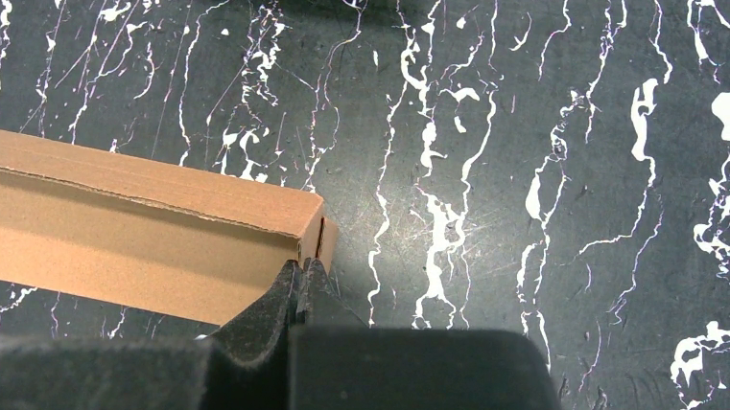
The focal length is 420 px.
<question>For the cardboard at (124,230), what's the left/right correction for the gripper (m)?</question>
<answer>For the cardboard at (124,230): 0.07 meters left.</answer>
